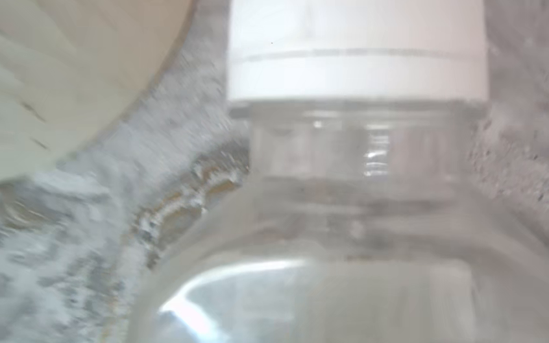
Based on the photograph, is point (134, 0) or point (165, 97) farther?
point (165, 97)

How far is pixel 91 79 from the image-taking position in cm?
19.2

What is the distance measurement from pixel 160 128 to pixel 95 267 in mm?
66

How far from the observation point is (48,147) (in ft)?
0.698

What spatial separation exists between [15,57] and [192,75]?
8.2 cm

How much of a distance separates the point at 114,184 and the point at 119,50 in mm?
62

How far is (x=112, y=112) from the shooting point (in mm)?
220

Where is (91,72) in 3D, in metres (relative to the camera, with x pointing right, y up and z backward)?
(-0.070, 0.037, -0.189)

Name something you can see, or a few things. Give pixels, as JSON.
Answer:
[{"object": "white-capped bottle", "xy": [357, 303]}]

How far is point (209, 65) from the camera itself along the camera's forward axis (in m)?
0.227

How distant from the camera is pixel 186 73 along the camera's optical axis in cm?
22.9

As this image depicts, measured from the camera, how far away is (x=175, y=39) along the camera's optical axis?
22.7cm

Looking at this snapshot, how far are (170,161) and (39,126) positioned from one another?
5.3 cm

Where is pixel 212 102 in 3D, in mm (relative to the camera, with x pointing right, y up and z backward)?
(-28, 32, -223)

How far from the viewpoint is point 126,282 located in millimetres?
216

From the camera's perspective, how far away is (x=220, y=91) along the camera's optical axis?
22.4 cm
